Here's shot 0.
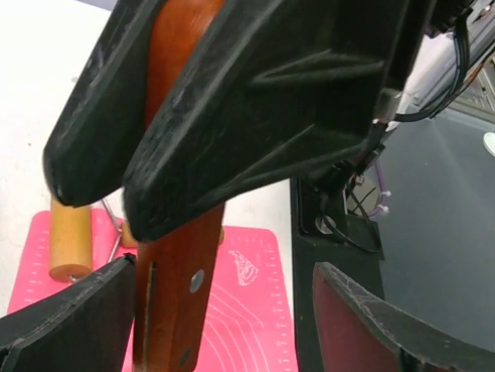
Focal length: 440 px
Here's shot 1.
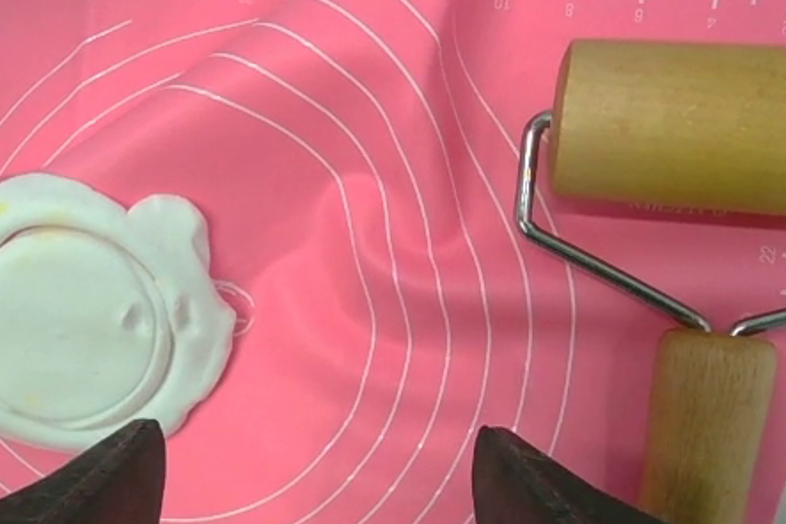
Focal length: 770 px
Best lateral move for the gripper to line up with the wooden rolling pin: right.
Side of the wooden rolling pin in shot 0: left.
